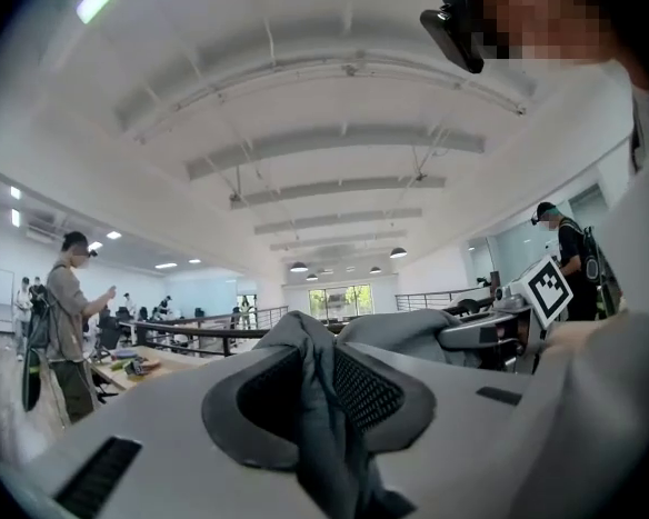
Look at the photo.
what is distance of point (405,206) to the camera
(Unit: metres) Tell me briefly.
Point (405,206) sits about 4.98 meters away.
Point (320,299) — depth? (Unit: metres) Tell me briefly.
Somewhere near 6.37 meters.
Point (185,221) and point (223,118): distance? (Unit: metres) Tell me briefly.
approx 1.88 meters
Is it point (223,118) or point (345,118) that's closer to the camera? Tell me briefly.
Pretty sure it's point (223,118).
